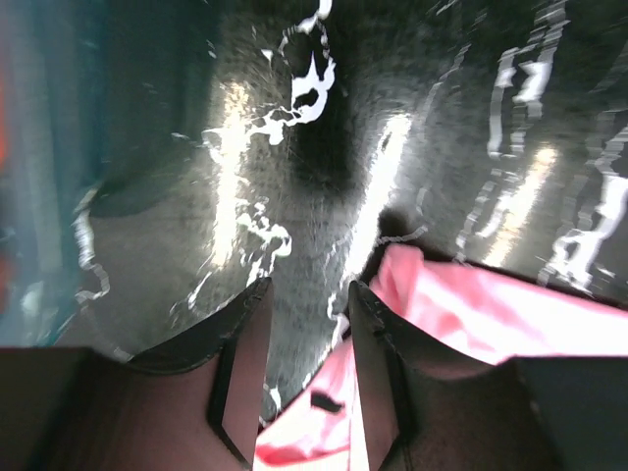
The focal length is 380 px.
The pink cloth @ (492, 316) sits eleven centimetres from the gripper's fingertips.
